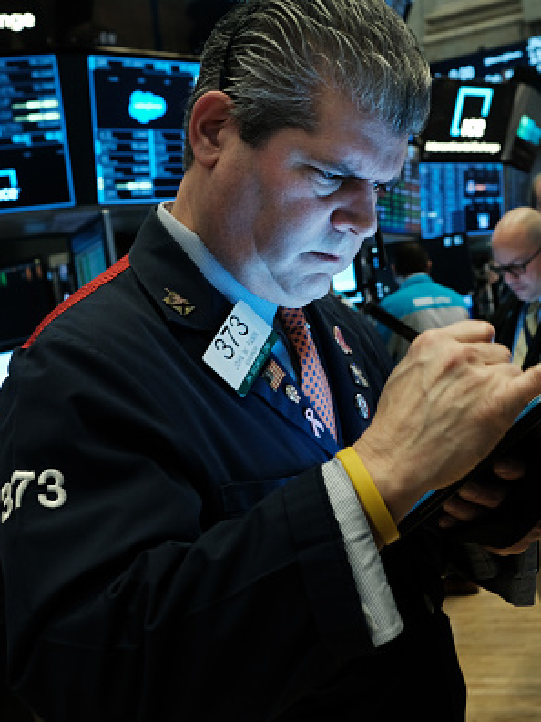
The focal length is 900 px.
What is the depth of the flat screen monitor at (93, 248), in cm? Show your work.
Edge pixels: (107, 209), (77, 287)
Real size ≈ 39.1 cm
Size in pixels = √((107 - 77)² + (287 - 209)²) = 84 px
Depth = focal length · real size / size in pixels = 900 · 39.1 / 84 = 418.9 cm
